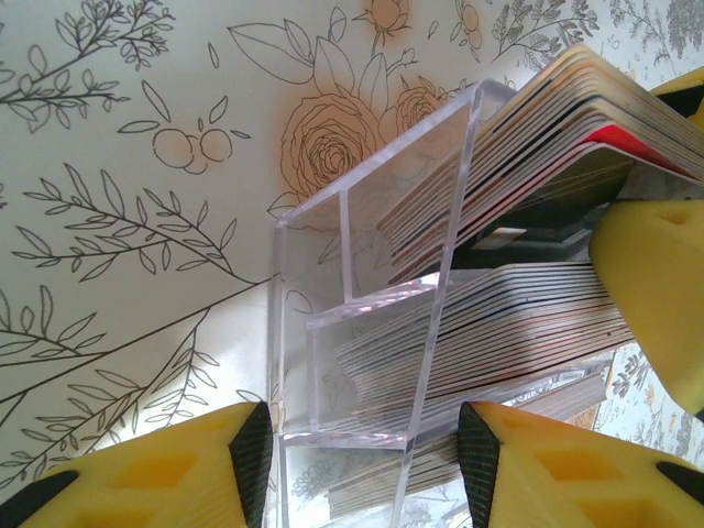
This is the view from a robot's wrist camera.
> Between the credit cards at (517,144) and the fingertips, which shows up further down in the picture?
The fingertips are further down in the picture.
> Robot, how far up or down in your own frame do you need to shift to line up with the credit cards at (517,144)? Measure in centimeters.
Looks like 5.8 cm up.
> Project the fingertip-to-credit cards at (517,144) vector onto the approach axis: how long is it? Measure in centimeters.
Approximately 0.8 cm.
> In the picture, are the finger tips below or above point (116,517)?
The finger tips appear above point (116,517) in the picture.
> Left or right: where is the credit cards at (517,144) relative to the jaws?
The answer is right.
